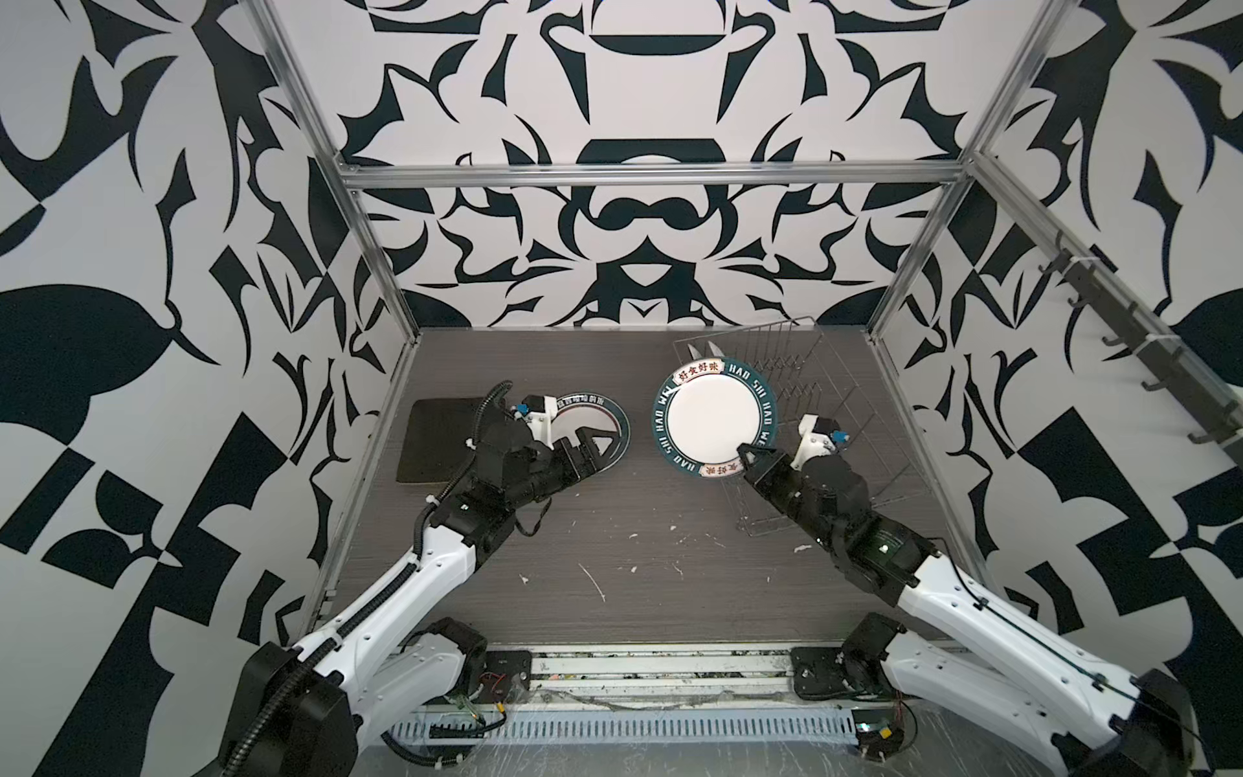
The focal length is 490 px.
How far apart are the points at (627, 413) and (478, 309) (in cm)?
49.4
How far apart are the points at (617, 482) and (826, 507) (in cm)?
48.2
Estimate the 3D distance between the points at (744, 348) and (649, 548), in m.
0.496
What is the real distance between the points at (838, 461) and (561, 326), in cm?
86.3
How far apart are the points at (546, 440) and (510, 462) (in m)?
0.125
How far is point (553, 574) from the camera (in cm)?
86.3
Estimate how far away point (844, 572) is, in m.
0.569
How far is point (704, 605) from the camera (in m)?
0.831
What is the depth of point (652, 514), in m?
0.937
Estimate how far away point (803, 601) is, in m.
0.834
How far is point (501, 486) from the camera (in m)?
0.602
